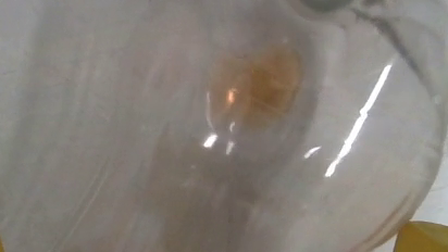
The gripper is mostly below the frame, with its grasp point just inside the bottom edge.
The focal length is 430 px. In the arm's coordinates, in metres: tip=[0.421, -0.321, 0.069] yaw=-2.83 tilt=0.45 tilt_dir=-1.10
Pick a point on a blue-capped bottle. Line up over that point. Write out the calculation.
Blue-capped bottle: pixel (281, 117)
Where the gripper would land: (207, 195)
Gap right in the picture ≈ 0.023 m
Gap up in the picture ≈ 0.024 m
Picture right, in the arm's axes = (cos(yaw), sin(yaw)) = (cos(-2.83), sin(-2.83)) = (-0.952, -0.307)
Picture up, in the arm's axes = (-sin(yaw), cos(yaw)) = (0.307, -0.952)
Move = gap right × picture right + gap up × picture up = 0.023 × (-0.952, -0.307) + 0.024 × (0.307, -0.952) = (-0.015, -0.030) m
New position = tip + move = (0.421, -0.321) + (-0.015, -0.030) = (0.406, -0.351) m
Distance to move = √((-0.015)² + (-0.030)²) = 0.034 m
Lined up before moving (within 0.02 m)? 0.034 ≥ 0.02, so no
